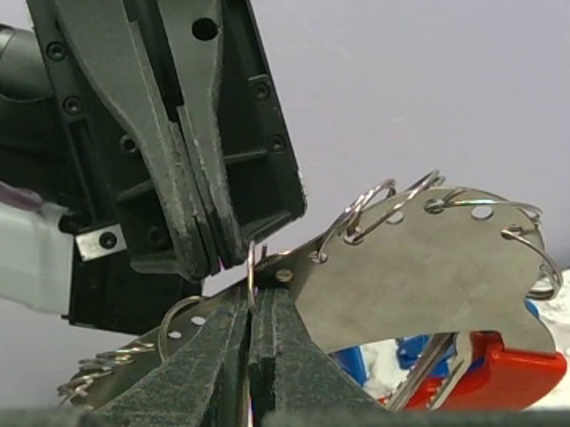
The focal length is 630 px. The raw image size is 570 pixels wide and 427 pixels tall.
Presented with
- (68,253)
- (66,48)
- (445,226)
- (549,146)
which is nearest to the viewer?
(445,226)

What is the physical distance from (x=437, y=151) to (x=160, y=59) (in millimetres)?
634

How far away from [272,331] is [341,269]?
1.70 inches

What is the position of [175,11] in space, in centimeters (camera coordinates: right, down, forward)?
(-3.2, -5.8, 18.2)

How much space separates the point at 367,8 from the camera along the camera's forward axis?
0.686m

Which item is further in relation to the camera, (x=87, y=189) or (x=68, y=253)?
(x=68, y=253)

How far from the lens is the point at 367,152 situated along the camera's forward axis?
0.745m

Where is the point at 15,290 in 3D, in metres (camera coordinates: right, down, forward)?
(-0.131, 0.037, 0.305)

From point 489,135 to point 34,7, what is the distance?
67.7 cm

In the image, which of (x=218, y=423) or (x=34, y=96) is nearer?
(x=218, y=423)

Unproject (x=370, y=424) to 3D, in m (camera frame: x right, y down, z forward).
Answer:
(0.005, 0.011, 0.034)

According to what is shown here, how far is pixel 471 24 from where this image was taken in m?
0.729

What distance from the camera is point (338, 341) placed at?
152 mm

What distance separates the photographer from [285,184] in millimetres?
207

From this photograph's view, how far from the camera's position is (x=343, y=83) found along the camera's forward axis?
0.707 m

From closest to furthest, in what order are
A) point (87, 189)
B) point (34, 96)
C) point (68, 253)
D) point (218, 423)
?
point (218, 423)
point (87, 189)
point (34, 96)
point (68, 253)

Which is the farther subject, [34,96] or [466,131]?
[466,131]

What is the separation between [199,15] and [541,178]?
2.452ft

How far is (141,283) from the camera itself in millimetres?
300

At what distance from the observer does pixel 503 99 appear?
2.546ft

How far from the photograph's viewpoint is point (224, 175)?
0.148 meters

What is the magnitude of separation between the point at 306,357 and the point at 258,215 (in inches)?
4.13

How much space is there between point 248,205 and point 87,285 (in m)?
0.136
